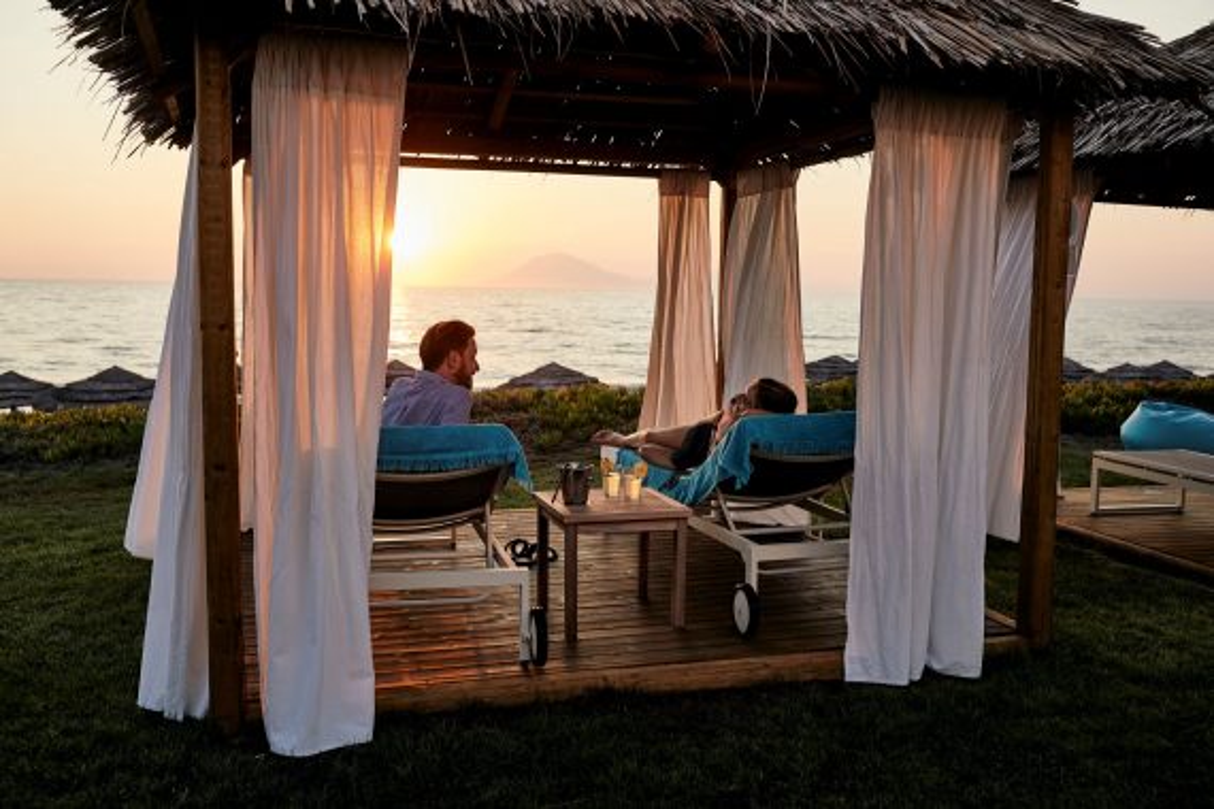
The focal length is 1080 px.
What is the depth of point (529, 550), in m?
5.562
